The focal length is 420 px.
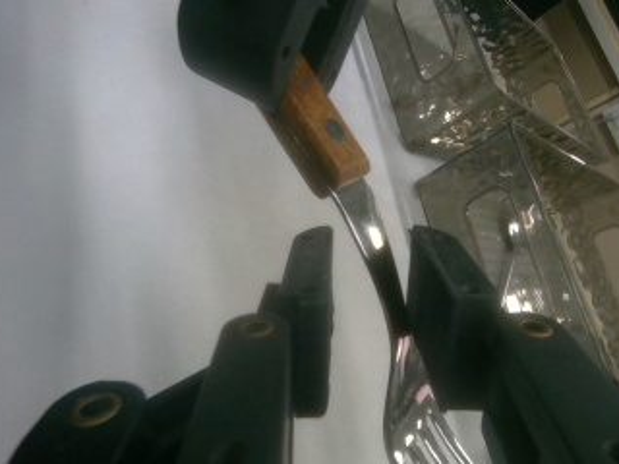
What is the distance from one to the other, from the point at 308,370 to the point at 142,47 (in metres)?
0.175

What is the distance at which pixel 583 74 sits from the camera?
1410mm

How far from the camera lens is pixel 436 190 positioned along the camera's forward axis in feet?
0.910

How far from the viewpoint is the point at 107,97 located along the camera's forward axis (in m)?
0.171

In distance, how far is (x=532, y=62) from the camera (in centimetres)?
47.8

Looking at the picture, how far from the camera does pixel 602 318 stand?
1.341 ft

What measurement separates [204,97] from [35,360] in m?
0.131

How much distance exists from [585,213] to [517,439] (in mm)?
451

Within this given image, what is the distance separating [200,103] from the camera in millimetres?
200

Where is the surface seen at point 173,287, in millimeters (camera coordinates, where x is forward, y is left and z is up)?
(158, 50, -20)

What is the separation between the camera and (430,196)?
280mm

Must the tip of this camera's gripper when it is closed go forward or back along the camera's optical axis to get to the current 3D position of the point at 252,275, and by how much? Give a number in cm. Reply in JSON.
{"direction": "forward", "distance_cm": 7.0}

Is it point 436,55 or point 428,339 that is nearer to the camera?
point 428,339

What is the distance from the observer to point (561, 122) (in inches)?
17.81

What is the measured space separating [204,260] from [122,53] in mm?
96

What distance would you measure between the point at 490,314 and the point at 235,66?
0.214 feet

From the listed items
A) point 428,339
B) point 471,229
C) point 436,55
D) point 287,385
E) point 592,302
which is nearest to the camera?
point 287,385

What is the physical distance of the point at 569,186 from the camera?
1.206ft

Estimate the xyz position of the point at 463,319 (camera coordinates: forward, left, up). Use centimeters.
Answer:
(7.1, -2.7, -1.5)

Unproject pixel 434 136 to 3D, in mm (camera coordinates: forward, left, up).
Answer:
(292, -88, 68)

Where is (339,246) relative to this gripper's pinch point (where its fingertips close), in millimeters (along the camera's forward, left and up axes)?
(111, -1, -1)

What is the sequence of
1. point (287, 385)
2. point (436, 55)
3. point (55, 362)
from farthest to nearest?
point (436, 55) > point (55, 362) > point (287, 385)

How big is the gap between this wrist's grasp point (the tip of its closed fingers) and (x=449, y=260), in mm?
31

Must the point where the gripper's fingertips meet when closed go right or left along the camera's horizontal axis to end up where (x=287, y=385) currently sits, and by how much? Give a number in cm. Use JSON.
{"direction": "left", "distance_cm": 1.8}

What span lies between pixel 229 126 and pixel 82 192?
3.05 inches

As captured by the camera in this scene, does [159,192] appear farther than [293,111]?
Yes

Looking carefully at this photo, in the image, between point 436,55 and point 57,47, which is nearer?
point 57,47
